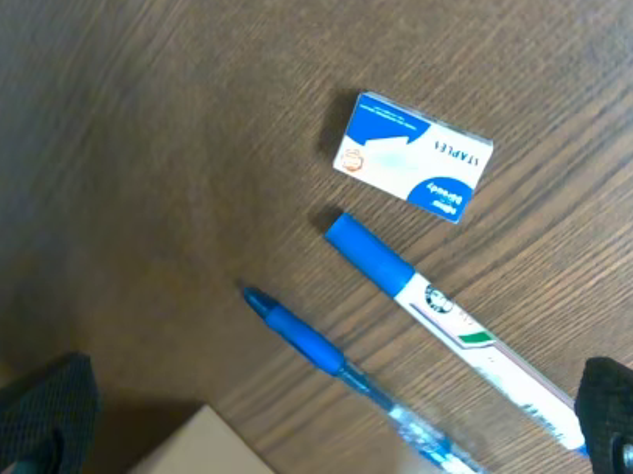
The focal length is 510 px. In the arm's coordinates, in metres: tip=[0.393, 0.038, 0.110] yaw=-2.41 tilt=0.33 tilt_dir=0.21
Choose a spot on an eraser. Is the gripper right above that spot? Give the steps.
Eraser: pixel (417, 157)
Where the gripper would land: (424, 205)
Gap right in the picture ≈ -0.001 m
Gap up in the picture ≈ 0.023 m
Picture right, in the arm's axes = (cos(yaw), sin(yaw)) = (cos(-2.41), sin(-2.41)) = (-0.744, -0.668)
Picture up, in the arm's axes = (-sin(yaw), cos(yaw)) = (0.668, -0.744)
Move = gap right · picture right + gap up · picture up = -0.001 · (-0.744, -0.668) + 0.023 · (0.668, -0.744) = (0.016, -0.016) m
Goal = tip + move = (0.393, 0.038) + (0.016, -0.016) = (0.409, 0.022) m
Length of the move = √(0.016² + (-0.016)²) = 0.023 m
Lined up (within 0.02 m)? 0.023 ≥ 0.02, so no
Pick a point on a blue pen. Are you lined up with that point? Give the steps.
Blue pen: pixel (425, 437)
Where the gripper would land: (424, 205)
Gap right in the picture ≈ 0.006 m
Gap up in the picture ≈ -0.107 m
Picture right, in the arm's axes = (cos(yaw), sin(yaw)) = (cos(-2.41), sin(-2.41)) = (-0.744, -0.668)
Picture up, in the arm's axes = (-sin(yaw), cos(yaw)) = (0.668, -0.744)
Move = gap right · picture right + gap up · picture up = 0.006 · (-0.744, -0.668) + (-0.107) · (0.668, -0.744) = (-0.076, 0.076) m
Goal = tip + move = (0.393, 0.038) + (-0.076, 0.076) = (0.317, 0.114) m
Length of the move = √((-0.076)² + 0.076²) = 0.107 m
Lined up (within 0.02 m)? 0.107 ≥ 0.02, so no
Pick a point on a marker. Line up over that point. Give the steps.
Marker: pixel (479, 348)
Where the gripper would land: (424, 205)
Gap right in the picture ≈ 0.026 m
Gap up in the picture ≈ -0.054 m
Picture right, in the arm's axes = (cos(yaw), sin(yaw)) = (cos(-2.41), sin(-2.41)) = (-0.744, -0.668)
Picture up, in the arm's axes = (-sin(yaw), cos(yaw)) = (0.668, -0.744)
Move = gap right · picture right + gap up · picture up = 0.026 · (-0.744, -0.668) + (-0.054) · (0.668, -0.744) = (-0.055, 0.023) m
Goal = tip + move = (0.393, 0.038) + (-0.055, 0.023) = (0.338, 0.061) m
Length of the move = √((-0.055)² + 0.023²) = 0.060 m
Lined up to begin with (within 0.02 m)? 0.060 ≥ 0.02, so no
